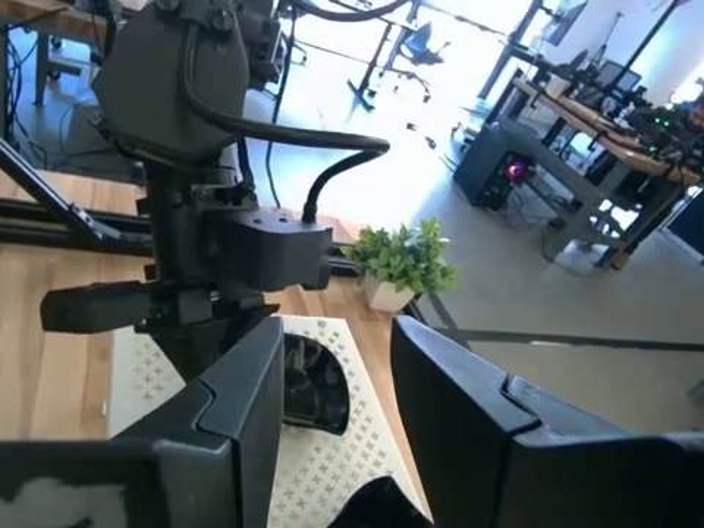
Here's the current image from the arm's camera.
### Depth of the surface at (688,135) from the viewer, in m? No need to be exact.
3.3

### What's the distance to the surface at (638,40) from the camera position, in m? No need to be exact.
3.8

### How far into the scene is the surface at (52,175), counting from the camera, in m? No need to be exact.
0.7

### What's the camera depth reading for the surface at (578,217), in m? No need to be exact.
3.4

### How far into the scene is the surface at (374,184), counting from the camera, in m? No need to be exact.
3.4

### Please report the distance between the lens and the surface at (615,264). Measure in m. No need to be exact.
3.9

